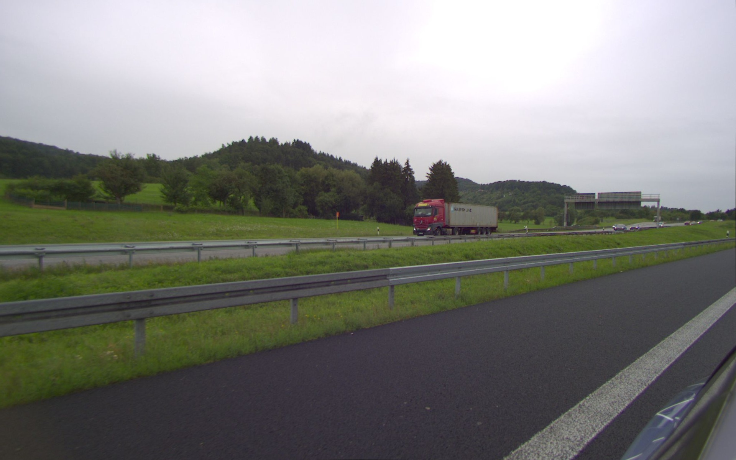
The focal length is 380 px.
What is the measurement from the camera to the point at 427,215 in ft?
129

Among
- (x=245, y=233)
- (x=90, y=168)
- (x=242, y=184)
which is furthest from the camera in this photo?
(x=242, y=184)

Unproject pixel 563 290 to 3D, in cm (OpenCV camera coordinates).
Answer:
(476, 148, 904)

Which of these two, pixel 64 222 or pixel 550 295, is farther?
pixel 64 222

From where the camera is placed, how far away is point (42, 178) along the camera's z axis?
133 feet

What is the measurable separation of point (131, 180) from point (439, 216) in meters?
36.7

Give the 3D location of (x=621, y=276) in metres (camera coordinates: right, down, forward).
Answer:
(7.99, 1.51, 11.76)

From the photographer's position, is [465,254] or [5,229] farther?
[5,229]

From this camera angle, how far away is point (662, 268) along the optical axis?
1407 cm

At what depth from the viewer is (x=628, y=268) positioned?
14018mm

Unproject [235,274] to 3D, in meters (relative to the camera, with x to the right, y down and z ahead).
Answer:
(-2.74, 1.00, 8.17)

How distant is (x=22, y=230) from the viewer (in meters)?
24.2

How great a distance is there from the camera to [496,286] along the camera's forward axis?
886 centimetres

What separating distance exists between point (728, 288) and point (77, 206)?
49204 millimetres

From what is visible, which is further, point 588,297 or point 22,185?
point 22,185

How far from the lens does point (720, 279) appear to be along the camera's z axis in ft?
35.9

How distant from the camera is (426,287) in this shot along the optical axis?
907 cm

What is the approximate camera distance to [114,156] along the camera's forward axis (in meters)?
47.8

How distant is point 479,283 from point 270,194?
6346cm

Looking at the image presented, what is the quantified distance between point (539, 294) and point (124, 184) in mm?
52117

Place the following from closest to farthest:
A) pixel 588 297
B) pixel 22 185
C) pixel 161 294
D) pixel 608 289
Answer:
pixel 161 294 → pixel 588 297 → pixel 608 289 → pixel 22 185

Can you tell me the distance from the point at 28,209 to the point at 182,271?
36.0m

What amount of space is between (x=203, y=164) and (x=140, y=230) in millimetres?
35471
